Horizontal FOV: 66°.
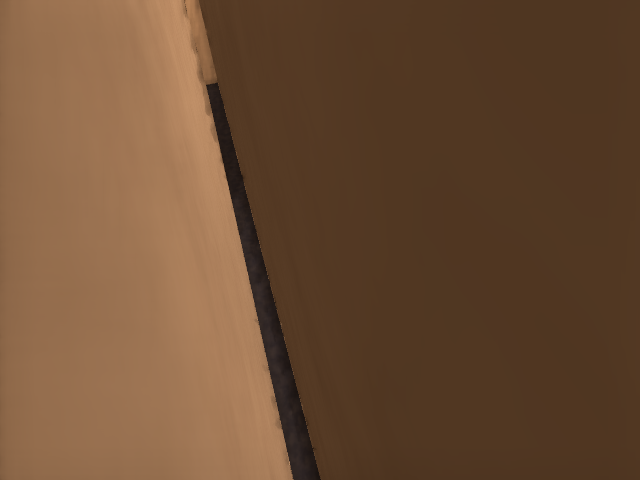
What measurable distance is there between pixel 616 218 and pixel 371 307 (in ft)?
0.592

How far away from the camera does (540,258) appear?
89 mm

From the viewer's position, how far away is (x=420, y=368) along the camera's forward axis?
0.184m

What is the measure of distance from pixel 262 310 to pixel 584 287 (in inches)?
109.91

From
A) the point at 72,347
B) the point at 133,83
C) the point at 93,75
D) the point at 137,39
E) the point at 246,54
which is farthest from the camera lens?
the point at 246,54

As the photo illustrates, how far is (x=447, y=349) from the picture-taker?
15.0 cm

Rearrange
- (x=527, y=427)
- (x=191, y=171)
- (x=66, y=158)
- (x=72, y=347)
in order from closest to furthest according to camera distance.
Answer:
(x=527, y=427)
(x=72, y=347)
(x=66, y=158)
(x=191, y=171)

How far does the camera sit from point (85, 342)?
18.9 cm

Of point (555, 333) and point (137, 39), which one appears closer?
point (555, 333)

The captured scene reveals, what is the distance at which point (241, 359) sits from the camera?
929 mm

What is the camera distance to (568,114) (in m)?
0.073

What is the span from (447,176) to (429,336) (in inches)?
2.56

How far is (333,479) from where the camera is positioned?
3.479ft

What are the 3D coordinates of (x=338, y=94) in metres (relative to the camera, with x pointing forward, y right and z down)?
(0.207, 0.008, -0.061)

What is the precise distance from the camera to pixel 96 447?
176 mm

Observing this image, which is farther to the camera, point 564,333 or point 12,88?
point 12,88

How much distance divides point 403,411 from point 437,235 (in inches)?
4.91

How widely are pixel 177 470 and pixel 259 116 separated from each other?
1.586ft

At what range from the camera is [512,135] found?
0.089m

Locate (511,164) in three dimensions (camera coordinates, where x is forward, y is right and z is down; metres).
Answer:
(0.091, 0.035, -0.014)

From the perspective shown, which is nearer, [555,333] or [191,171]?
[555,333]

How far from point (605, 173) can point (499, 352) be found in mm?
58

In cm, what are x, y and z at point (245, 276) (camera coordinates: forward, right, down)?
(247.7, -37.4, 18.3)
